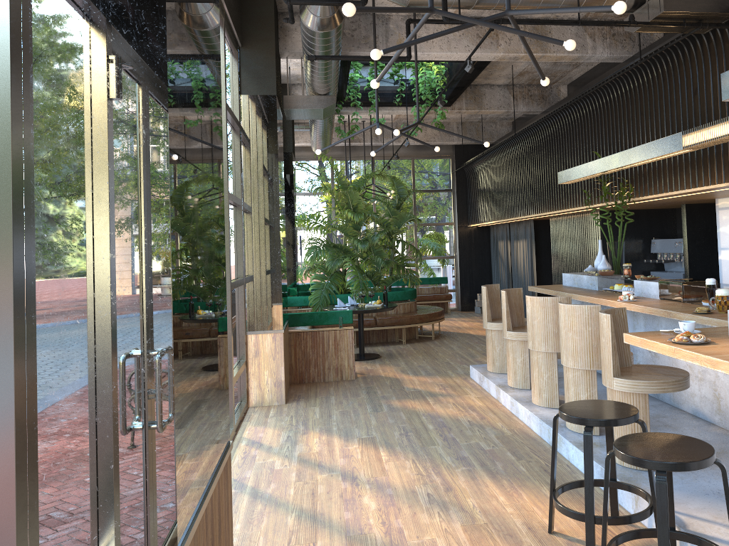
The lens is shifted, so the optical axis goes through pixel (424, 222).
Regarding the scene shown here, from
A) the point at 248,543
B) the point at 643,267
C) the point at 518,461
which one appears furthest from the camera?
the point at 643,267

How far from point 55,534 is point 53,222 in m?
0.85

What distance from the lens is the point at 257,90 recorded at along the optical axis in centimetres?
671

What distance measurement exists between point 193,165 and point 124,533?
3.69ft

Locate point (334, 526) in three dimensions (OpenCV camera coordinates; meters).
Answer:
(-0.52, 1.76, 3.66)

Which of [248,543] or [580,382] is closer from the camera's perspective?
[248,543]

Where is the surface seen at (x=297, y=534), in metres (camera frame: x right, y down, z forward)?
(-0.72, 1.76, 3.56)

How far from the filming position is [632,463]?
8.57 feet

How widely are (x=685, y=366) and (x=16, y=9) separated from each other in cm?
512

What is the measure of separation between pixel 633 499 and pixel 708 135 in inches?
108

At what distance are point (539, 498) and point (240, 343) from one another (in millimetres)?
3689

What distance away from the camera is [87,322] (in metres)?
1.74

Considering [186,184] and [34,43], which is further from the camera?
[186,184]

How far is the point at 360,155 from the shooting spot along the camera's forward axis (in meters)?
15.0

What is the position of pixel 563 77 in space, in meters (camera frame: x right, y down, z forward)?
(2.41, -2.53, 11.02)

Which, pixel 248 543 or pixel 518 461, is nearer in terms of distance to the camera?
pixel 248 543

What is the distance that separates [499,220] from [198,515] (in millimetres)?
10919

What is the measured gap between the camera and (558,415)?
345 cm

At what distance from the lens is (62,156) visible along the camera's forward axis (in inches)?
68.9

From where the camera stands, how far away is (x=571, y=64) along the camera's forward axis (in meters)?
10.2

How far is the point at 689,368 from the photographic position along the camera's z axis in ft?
17.0

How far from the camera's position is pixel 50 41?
176 cm

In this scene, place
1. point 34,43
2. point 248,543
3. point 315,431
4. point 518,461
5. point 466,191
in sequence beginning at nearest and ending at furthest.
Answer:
point 34,43 → point 248,543 → point 518,461 → point 315,431 → point 466,191
